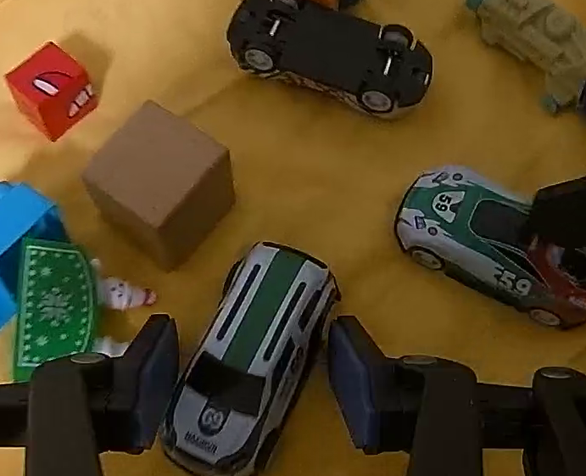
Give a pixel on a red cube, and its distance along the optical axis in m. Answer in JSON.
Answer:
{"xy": [50, 89], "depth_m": 0.178}

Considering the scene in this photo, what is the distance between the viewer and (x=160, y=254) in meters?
0.167

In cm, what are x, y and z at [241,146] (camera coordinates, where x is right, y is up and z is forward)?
(-1.6, 2.8, 19.2)

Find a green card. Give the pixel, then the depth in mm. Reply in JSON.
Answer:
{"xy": [53, 307], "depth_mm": 148}

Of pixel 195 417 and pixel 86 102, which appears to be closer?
pixel 195 417

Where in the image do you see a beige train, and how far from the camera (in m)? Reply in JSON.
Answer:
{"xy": [549, 34], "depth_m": 0.192}

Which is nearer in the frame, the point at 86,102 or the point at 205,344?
the point at 205,344

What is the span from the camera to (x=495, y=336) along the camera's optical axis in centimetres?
16.7

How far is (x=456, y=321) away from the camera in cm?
16.9

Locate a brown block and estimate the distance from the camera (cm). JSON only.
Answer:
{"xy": [160, 183], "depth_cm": 15.6}

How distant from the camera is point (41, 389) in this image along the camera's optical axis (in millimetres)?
91

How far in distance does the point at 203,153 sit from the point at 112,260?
4.3 cm

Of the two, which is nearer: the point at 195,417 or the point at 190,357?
the point at 195,417

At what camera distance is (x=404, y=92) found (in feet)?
0.613

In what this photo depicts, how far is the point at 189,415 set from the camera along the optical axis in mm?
143

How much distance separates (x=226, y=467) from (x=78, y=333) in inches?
1.91

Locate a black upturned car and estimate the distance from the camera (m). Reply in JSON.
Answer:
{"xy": [328, 53], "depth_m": 0.189}

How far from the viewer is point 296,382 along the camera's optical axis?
15.3 centimetres

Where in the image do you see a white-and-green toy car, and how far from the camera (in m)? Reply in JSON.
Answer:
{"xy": [248, 369], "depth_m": 0.143}

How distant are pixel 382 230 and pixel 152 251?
0.065m

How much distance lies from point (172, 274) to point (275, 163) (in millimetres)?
46

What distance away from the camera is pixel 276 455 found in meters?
0.154

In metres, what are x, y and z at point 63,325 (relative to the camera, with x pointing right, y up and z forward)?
(-0.056, -0.022, 0.148)
